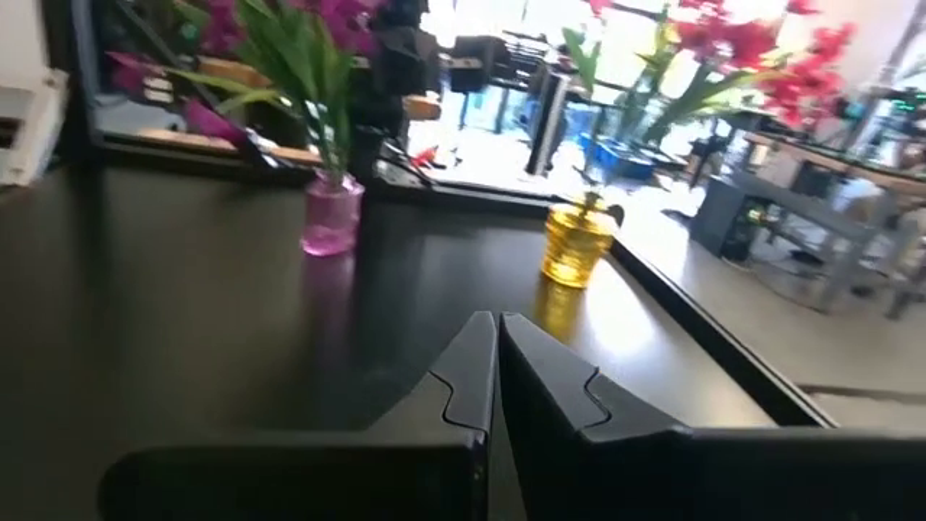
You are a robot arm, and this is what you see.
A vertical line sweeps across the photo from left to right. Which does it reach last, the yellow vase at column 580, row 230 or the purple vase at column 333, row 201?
The yellow vase
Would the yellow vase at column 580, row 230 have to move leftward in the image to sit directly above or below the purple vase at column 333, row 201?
Yes
